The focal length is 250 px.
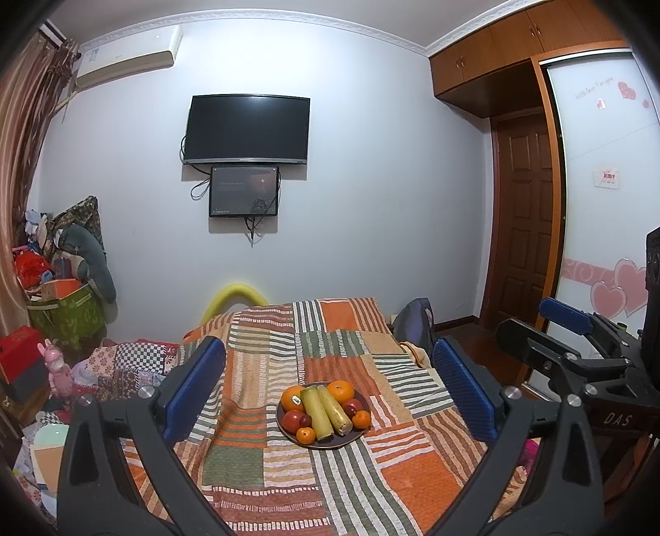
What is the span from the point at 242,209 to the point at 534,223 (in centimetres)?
215.3

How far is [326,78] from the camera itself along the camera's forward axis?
137.9 centimetres

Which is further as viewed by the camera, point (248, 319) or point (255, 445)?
point (248, 319)

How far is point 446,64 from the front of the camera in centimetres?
140.2

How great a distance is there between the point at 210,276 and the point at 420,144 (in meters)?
1.747

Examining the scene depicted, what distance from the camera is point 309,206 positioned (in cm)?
153.0

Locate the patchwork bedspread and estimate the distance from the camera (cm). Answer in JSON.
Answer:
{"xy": [264, 473], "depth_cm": 30.5}

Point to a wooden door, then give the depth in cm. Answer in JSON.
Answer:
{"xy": [524, 222], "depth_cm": 164.2}

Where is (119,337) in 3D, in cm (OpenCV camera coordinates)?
(-146.8, 49.1, 124.5)

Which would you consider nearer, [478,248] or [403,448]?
[403,448]

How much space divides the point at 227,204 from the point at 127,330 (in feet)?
3.669

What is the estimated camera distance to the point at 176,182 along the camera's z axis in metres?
1.236

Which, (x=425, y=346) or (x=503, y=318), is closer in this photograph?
(x=425, y=346)

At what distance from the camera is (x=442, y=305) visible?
2.069 meters

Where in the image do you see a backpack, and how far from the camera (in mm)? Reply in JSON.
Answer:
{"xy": [412, 325], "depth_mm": 1634}

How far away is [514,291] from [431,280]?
2.620 ft

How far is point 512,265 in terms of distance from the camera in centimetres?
178.8

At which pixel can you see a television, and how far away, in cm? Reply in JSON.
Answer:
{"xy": [247, 130], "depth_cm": 124.5}

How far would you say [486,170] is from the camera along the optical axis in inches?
77.64

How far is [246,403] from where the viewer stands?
487mm

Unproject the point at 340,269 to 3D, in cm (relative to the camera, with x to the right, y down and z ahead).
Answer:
(6.5, 1.8, 168.0)
